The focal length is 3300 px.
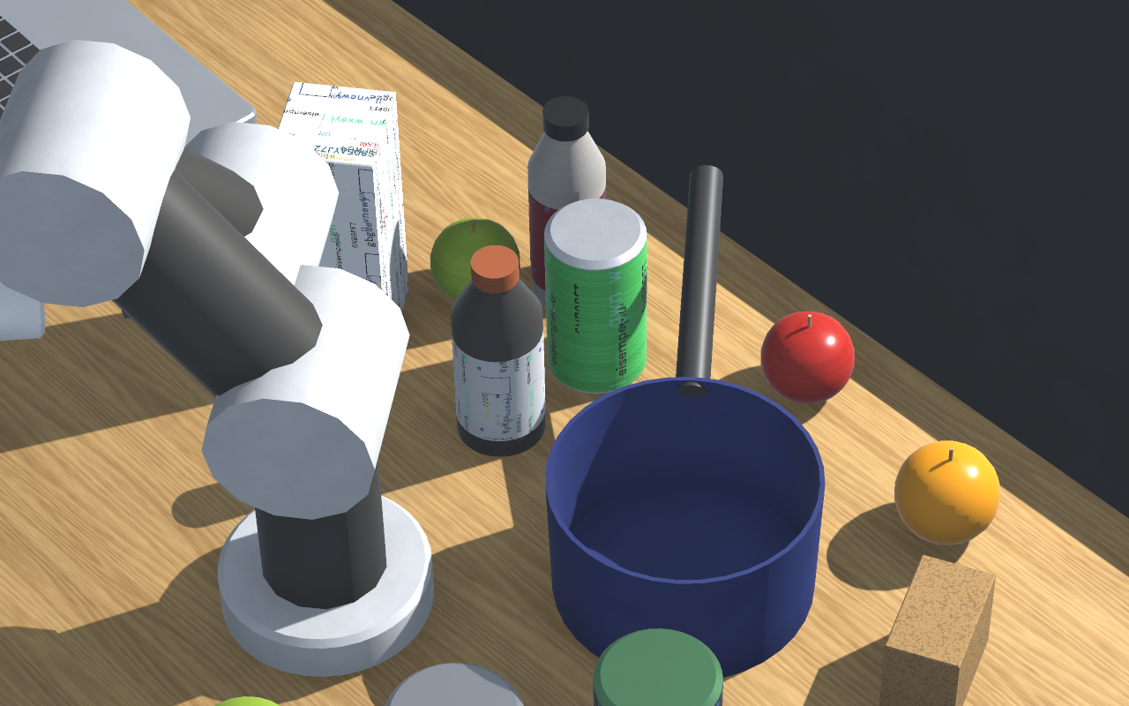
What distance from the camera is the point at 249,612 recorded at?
2.013m

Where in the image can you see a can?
(595,295)

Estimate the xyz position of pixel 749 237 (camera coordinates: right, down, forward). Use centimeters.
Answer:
(14.9, -9.3, 265.9)

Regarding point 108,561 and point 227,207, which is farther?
point 108,561

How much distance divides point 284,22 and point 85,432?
43.0 centimetres

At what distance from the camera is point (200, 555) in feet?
6.864

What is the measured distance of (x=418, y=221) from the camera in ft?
7.565

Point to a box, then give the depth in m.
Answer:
(938, 635), 1.956 m

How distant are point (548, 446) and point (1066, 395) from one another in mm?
480

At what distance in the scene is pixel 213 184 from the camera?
1.889 m

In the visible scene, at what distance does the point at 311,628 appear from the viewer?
2003 millimetres

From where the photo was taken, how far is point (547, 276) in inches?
84.11

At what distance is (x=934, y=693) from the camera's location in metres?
1.963

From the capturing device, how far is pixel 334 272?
193.3 centimetres

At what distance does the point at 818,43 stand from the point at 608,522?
0.514 m

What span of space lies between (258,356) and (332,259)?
28.3 cm

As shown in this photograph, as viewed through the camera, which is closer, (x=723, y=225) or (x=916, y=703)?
(x=916, y=703)

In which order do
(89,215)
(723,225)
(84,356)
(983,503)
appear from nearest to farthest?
(89,215)
(983,503)
(84,356)
(723,225)

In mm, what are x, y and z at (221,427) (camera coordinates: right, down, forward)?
(-196, 43, 1884)
